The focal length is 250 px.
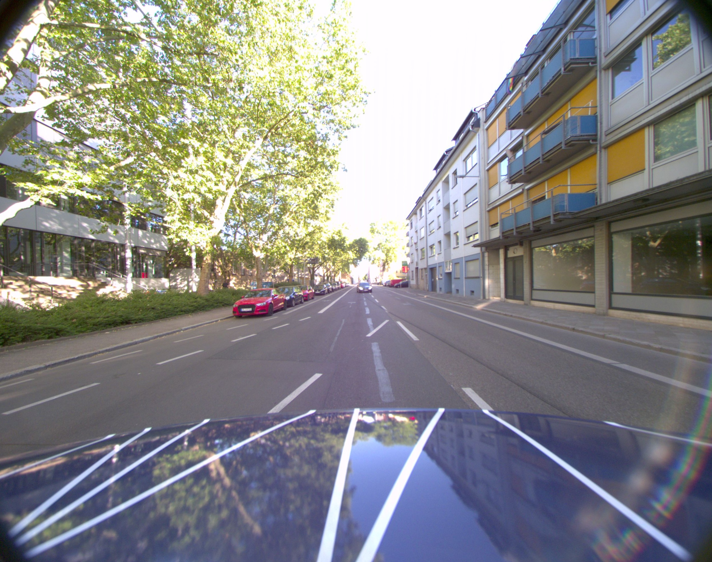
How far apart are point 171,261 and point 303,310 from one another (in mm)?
38056

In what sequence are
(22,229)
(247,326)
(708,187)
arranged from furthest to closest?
(22,229)
(247,326)
(708,187)

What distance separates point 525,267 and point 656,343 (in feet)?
25.3

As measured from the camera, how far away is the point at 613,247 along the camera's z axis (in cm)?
874

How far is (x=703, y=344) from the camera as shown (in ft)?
18.5

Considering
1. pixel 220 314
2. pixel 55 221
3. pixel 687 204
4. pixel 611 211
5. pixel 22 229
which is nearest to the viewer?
pixel 687 204

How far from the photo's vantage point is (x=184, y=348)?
23.3 feet

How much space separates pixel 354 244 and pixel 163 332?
41897mm

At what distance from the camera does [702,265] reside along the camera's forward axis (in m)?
12.7

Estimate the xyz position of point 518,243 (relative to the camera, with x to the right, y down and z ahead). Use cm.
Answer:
(883, -218, 1370)

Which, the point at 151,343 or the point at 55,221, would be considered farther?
the point at 55,221

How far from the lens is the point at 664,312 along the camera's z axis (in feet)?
23.8

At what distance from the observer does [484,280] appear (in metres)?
17.4

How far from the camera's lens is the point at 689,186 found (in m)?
5.79

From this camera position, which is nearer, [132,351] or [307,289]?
[132,351]

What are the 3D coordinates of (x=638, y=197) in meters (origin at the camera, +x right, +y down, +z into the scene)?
(7.77, -2.38, 6.92)

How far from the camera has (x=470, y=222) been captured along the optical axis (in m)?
19.5

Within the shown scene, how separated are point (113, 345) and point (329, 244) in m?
27.4

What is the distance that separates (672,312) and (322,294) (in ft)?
100

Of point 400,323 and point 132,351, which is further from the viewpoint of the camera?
point 400,323

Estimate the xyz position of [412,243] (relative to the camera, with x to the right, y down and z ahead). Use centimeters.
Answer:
(945, -690, 4303)

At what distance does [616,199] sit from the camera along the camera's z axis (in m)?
8.51

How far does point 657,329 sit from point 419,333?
677 cm
